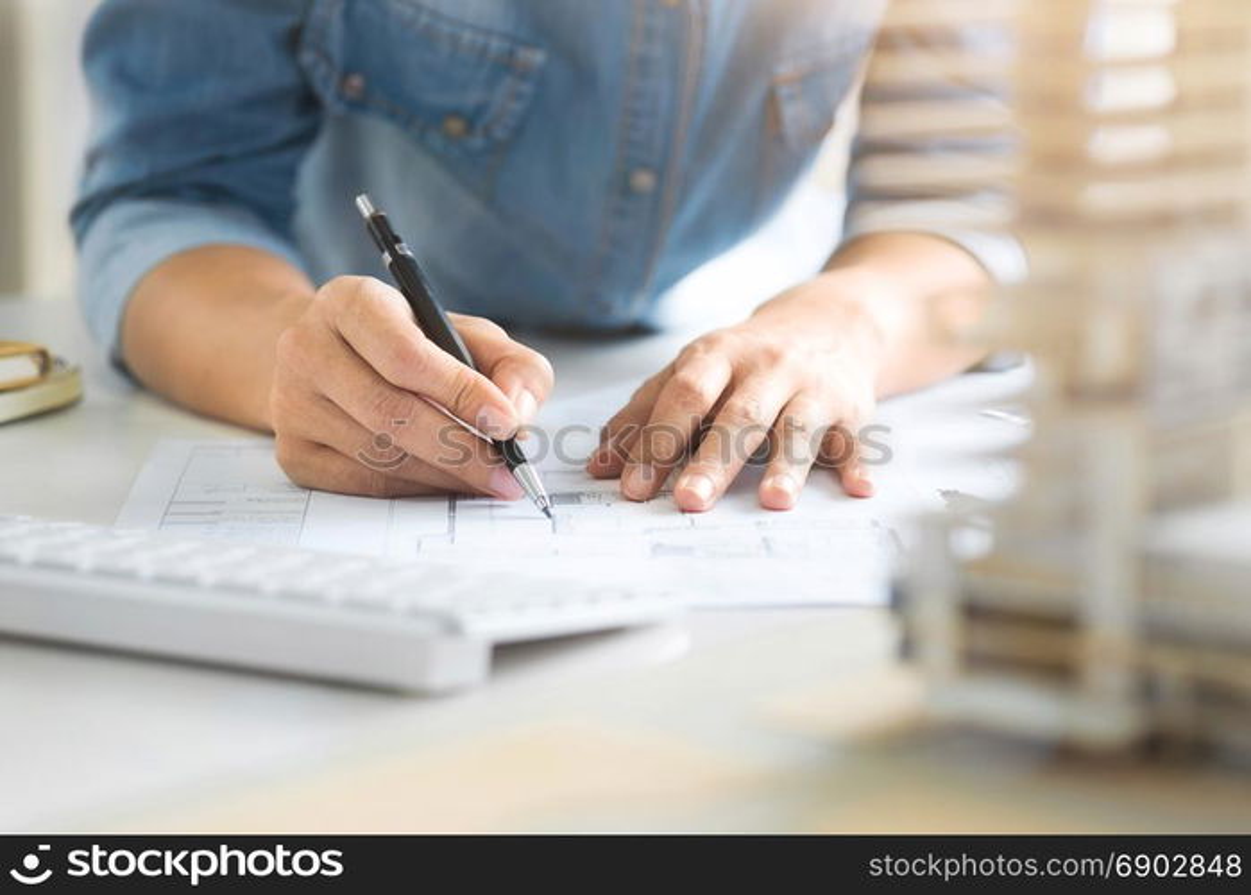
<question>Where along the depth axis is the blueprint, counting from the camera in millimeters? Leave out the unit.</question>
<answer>1055</answer>
